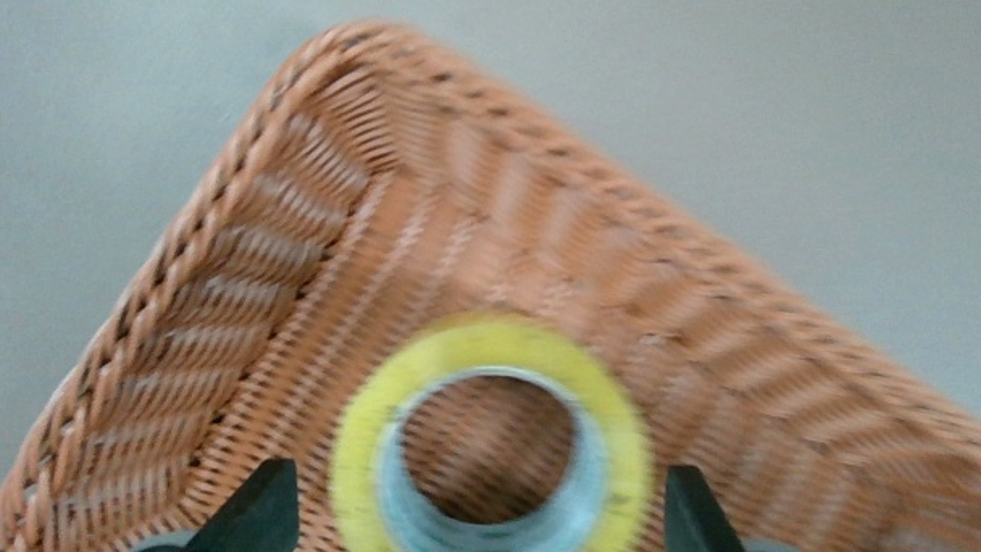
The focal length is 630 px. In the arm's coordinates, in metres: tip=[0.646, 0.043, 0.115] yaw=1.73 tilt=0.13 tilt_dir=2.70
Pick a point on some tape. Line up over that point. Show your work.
Tape: at (354, 472)
Going straight down, the gripper lands at: (480, 410)
Offset right in the picture ≈ -0.044 m
Offset up in the picture ≈ -0.009 m
Picture right, in the arm's axes = (cos(yaw), sin(yaw)) = (cos(1.73), sin(1.73)) = (-0.159, 0.987)
Picture up, in the arm's axes = (-sin(yaw), cos(yaw)) = (-0.987, -0.159)
Move = offset right · picture right + offset up · picture up = -0.044 · (-0.159, 0.987) + (-0.009) · (-0.987, -0.159) = (0.016, -0.042) m
New position = tip + move = (0.646, 0.043) + (0.016, -0.042) = (0.662, 0.001) m
Length of the move = √(0.016² + (-0.042)²) = 0.045 m
Lined up before the move (within 0.02 m)? 0.045 ≥ 0.02, so no
